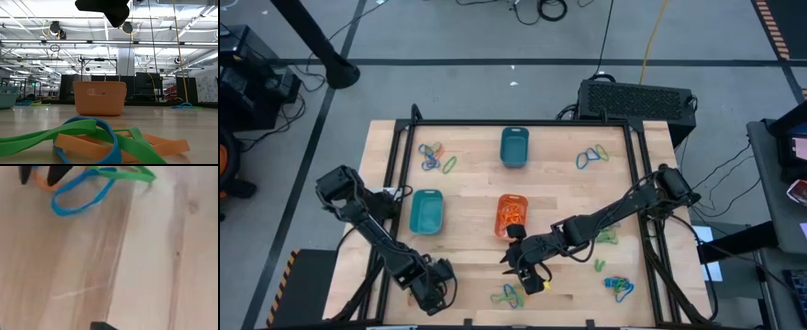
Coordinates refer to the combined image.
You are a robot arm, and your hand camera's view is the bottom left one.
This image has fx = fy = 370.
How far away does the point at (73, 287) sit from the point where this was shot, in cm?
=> 28.6
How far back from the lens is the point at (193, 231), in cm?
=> 34.2
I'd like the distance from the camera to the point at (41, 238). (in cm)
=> 30.9
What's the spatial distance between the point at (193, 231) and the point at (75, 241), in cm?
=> 10.2
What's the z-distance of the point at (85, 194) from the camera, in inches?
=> 13.7
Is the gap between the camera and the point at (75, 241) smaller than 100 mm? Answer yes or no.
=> No.
